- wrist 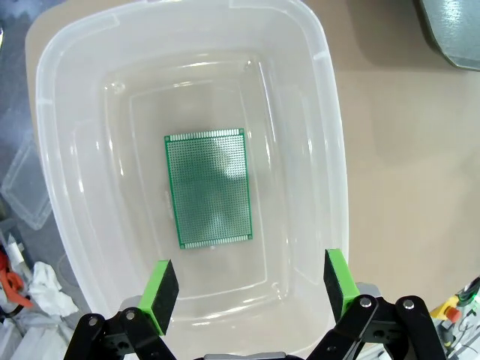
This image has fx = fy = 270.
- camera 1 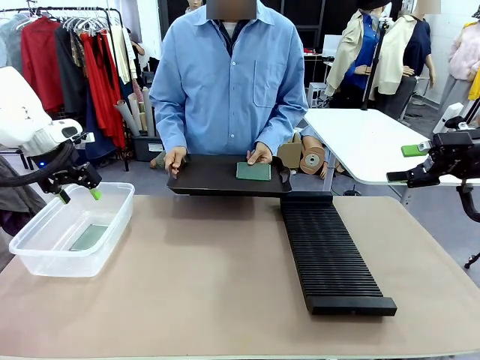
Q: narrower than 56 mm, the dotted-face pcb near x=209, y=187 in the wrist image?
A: No
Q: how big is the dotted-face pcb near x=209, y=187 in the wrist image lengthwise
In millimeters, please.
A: 121 mm
